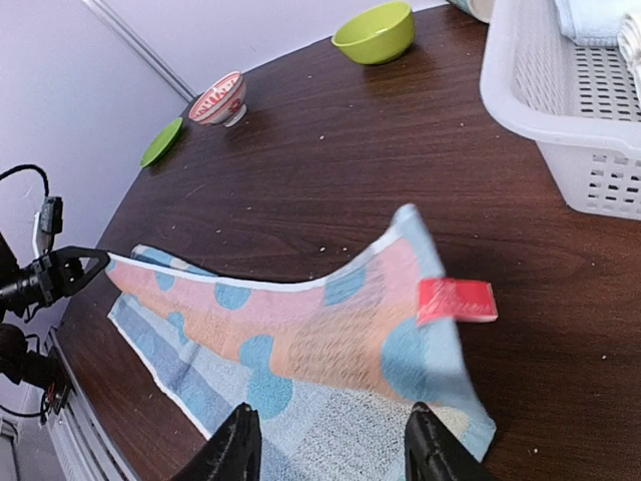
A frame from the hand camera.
How far from point column 563, row 397 is point column 75, row 317? [m]

0.740 m.

What depth would a depth sensor at the camera report for point column 563, row 397? [m]

0.132 m.

Tell me how far into the scene point column 366, row 196 sits, measured from the camera. [m]

0.284 m.

Give an estimate of the distance between point column 493, row 177 and point column 249, row 46. [m]

0.647 m.

Straight-line distance, point column 367, row 133 to point column 500, row 296? [m]

0.213 m.

How far away from the viewer does point column 493, row 177 sit? [m]

0.225 m.

please estimate depth for point column 249, row 46
[m]

0.659 m.

